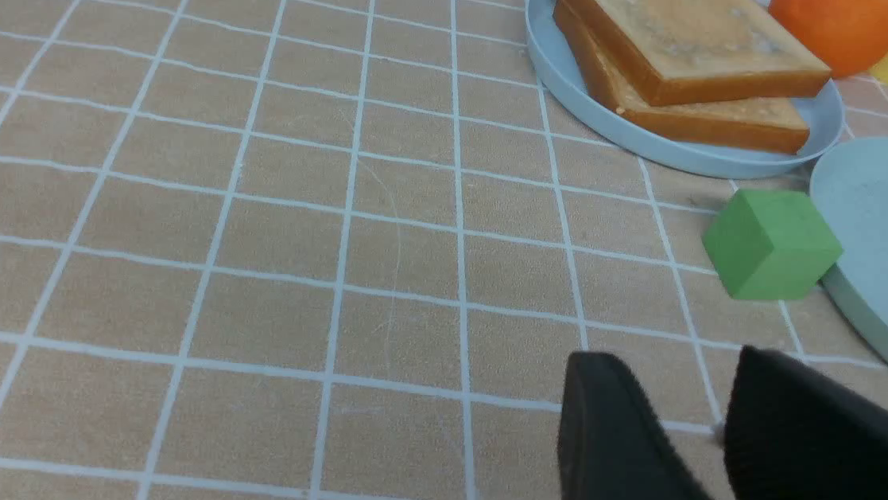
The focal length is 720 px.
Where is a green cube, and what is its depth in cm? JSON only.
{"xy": [773, 247], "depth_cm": 28.7}
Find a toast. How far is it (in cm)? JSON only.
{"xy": [695, 42], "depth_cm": 38.0}
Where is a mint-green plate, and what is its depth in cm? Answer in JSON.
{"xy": [858, 181], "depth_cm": 38.1}
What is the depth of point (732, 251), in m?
0.31
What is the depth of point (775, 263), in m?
0.29
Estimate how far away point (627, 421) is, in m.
0.09
